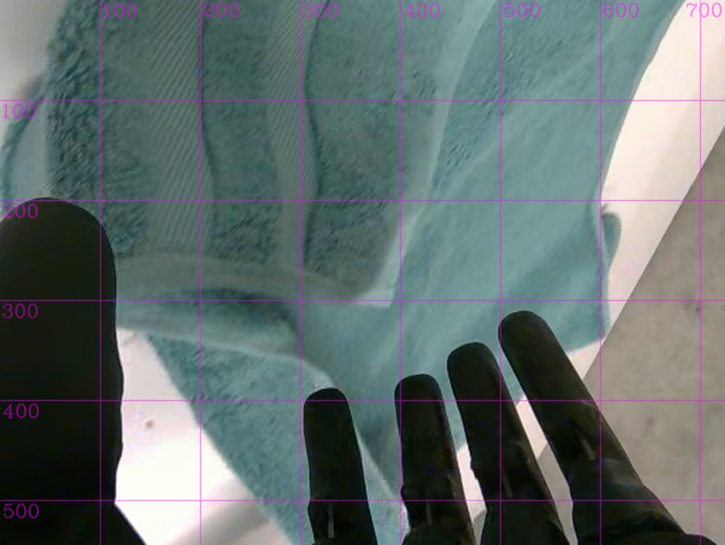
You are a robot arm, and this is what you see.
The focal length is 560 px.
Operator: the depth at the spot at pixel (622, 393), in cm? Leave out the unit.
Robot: 85
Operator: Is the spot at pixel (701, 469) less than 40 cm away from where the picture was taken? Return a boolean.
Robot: false
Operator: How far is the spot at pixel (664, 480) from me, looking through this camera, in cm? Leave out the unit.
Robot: 84
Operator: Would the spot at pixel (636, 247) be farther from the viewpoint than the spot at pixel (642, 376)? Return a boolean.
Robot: false
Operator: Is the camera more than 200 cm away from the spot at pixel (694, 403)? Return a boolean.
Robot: false
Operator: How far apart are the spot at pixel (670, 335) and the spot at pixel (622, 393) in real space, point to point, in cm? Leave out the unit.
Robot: 13
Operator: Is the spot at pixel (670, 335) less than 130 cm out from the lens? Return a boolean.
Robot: true
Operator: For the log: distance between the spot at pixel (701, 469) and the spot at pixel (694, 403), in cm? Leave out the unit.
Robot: 10
